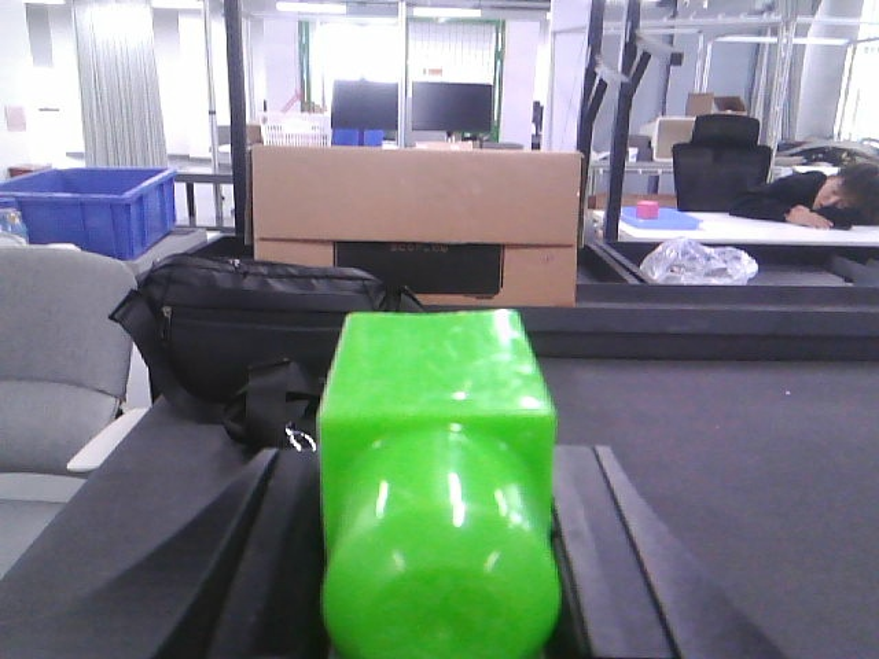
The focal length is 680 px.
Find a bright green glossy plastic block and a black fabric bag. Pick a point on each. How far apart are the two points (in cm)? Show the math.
Bright green glossy plastic block: at (437, 393), depth ≈ 8.9 cm
Black fabric bag: at (261, 323), depth ≈ 74.8 cm
Difference across the image ≈ 18.0 cm
Depth difference = 74.8 − 8.9 = 65.9 cm
Distance = √(difference across the image² + depth difference²) = √(18.0² + 65.9²) = 68.3 cm
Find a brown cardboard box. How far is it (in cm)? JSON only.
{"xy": [412, 199], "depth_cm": 97.0}
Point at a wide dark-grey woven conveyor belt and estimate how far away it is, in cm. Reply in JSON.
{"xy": [740, 453], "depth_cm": 71.7}
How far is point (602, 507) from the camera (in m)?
0.089
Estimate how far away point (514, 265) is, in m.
1.006
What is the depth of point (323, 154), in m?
0.954
